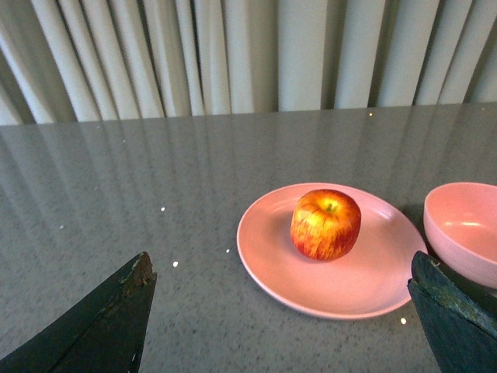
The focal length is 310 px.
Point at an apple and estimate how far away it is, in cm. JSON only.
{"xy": [325, 223], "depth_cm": 29.0}
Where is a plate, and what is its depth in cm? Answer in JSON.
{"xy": [349, 288], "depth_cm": 30.1}
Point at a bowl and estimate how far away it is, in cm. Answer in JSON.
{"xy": [464, 229], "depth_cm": 35.9}
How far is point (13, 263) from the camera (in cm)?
34.2
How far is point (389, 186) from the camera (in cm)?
44.8
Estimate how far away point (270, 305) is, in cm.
29.2
